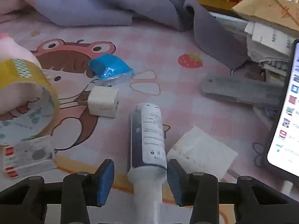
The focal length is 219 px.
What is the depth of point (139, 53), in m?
0.323
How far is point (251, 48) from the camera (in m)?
0.246
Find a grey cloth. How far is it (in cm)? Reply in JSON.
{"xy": [100, 3], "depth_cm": 37.4}
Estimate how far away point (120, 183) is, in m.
0.186
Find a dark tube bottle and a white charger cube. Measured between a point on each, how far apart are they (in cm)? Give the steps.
Dark tube bottle: at (147, 136), depth ≈ 18.3 cm
White charger cube: at (103, 102), depth ≈ 22.3 cm
Gap across the image ≈ 5.3 cm
Depth gap = 22.3 - 18.3 = 4.0 cm
Straight-line distance = √(gap across the image² + depth gap²) = √(5.3² + 4.0²) = 6.6 cm
